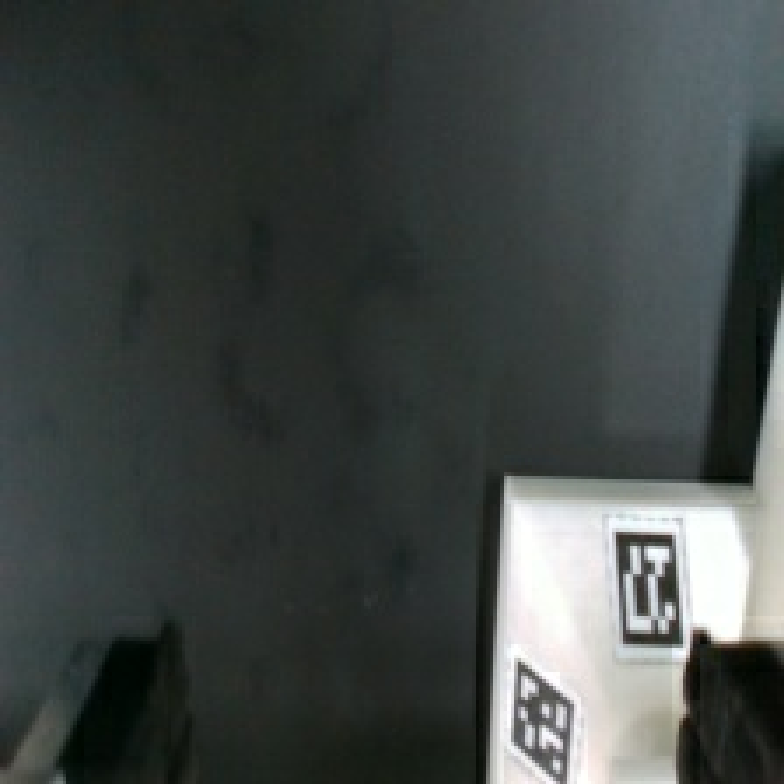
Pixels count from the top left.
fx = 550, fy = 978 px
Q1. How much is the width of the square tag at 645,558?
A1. 2.4 cm

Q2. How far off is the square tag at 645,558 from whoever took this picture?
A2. 17.8 cm

